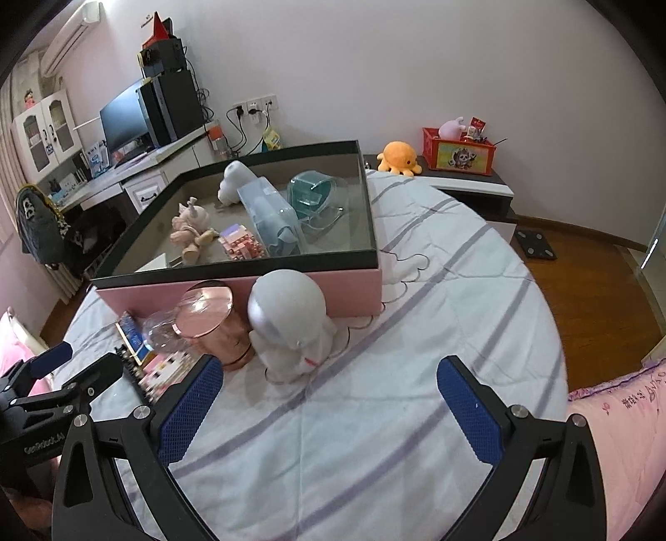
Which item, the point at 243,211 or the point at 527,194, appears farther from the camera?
the point at 527,194

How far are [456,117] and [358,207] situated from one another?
3.883ft

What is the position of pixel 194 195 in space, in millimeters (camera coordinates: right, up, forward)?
(-213, 142, 350)

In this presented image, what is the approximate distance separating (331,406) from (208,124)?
1452mm

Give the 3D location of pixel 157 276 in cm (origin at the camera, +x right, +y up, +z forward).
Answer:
(-13.3, 0.7, 16.8)

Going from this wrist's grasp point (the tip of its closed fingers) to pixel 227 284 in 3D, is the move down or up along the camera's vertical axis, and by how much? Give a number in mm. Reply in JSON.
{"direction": "up", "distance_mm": 37}

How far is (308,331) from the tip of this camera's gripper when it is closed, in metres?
0.017

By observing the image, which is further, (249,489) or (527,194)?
(527,194)

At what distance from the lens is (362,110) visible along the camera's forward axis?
103.9 centimetres

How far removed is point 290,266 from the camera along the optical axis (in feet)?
0.507

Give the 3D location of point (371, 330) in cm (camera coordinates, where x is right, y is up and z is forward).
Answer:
(3.0, -3.1, 17.4)

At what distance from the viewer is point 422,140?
1095 mm

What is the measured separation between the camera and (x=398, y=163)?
3.106 feet

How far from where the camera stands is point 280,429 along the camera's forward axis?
0.134 metres

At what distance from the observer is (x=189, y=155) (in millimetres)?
976

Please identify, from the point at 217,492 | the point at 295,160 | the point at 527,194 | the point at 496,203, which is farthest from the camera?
the point at 527,194

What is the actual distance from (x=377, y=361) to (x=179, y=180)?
0.377 m

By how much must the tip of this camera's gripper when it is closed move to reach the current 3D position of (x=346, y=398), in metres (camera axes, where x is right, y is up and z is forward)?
(0.010, -0.031, 0.014)

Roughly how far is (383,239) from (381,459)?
18.5 centimetres

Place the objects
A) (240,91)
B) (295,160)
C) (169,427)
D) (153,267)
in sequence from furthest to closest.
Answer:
(240,91) → (295,160) → (153,267) → (169,427)

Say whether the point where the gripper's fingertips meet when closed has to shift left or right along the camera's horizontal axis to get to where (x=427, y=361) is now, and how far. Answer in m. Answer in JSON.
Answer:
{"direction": "right", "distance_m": 0.062}

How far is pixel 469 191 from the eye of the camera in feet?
2.920

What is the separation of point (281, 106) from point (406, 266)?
49.93 inches

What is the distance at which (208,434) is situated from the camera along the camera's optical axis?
0.436 feet

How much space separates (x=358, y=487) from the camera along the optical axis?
10.5cm

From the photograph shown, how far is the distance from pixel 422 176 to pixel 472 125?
1.550ft
